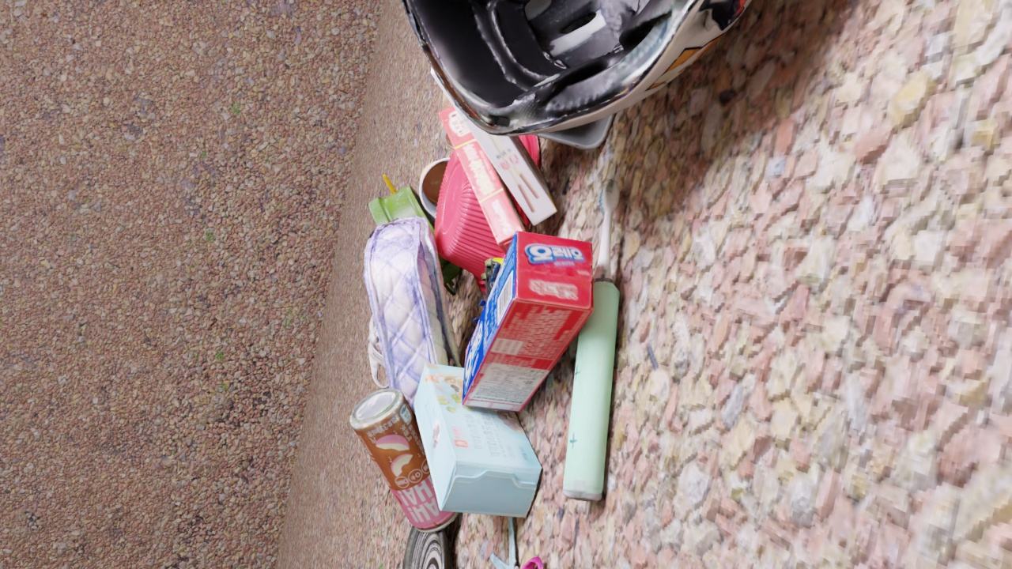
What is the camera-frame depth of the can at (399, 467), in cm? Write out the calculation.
Opposite edges: (368, 395), (447, 526)
Actual size parallel to the image plane: about 15.3 cm
Size in the image = sqrt((447 - 368)^2 + (526 - 395)^2) = 153 px
Focal length: about 730 px
Depth = focal length * actual size / size in the image = 730 * 15.3 / 153 = 73.0 cm
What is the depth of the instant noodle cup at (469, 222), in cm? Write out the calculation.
Opposite edges: (535, 138), (476, 283)
Actual size parallel to the image plane: about 16.9 cm
Size in the image = sqrt((535 - 476)^2 + (283 - 138)^2) = 157 px
Depth = focal length * actual size / size in the image = 730 * 16.9 / 157 = 78.6 cm
